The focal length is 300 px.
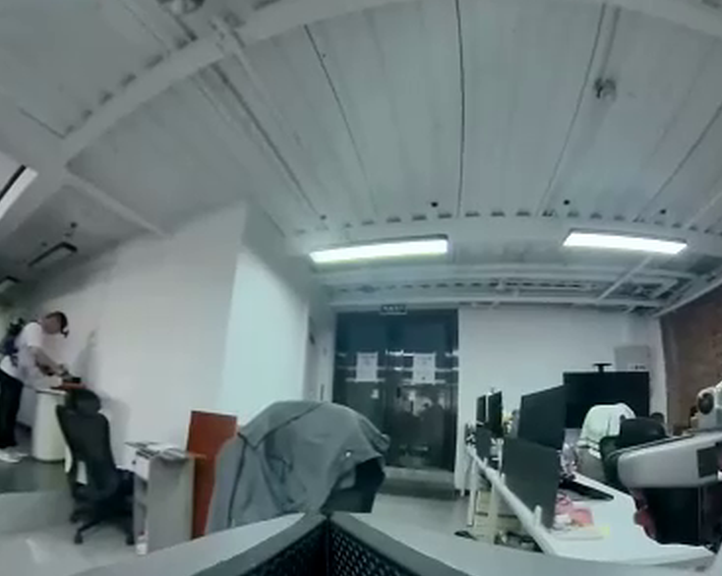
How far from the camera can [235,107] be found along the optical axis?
1.793 metres

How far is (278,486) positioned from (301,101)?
210.1cm

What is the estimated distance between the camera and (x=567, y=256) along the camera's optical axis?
3.210 m

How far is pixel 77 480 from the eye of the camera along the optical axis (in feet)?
3.857

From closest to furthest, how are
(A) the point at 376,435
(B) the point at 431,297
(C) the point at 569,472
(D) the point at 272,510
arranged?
(D) the point at 272,510 < (A) the point at 376,435 < (C) the point at 569,472 < (B) the point at 431,297

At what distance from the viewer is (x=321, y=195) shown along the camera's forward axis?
2.672 m

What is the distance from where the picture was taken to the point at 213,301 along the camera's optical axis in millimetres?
2280

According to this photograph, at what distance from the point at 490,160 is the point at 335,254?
1.471 metres

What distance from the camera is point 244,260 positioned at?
8.196 ft

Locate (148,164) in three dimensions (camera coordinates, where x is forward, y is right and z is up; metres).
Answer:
(2.121, -1.694, 1.124)

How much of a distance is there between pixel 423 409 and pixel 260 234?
321.3cm

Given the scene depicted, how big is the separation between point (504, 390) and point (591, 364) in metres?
1.348

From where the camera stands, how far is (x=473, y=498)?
7.889 ft

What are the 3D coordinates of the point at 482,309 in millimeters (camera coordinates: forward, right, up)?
(4382, 1826, -274)

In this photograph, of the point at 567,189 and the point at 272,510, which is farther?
the point at 567,189

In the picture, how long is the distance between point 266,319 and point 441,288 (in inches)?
101.33

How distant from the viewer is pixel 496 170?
2277 mm

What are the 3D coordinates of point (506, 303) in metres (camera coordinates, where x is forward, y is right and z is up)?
(4.332, 2.175, -0.168)

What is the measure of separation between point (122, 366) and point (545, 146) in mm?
4021

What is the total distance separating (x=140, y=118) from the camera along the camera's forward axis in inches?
67.66

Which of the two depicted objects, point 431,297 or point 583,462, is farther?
point 431,297

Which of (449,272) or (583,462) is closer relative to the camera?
(583,462)

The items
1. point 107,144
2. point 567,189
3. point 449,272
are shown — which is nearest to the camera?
point 107,144
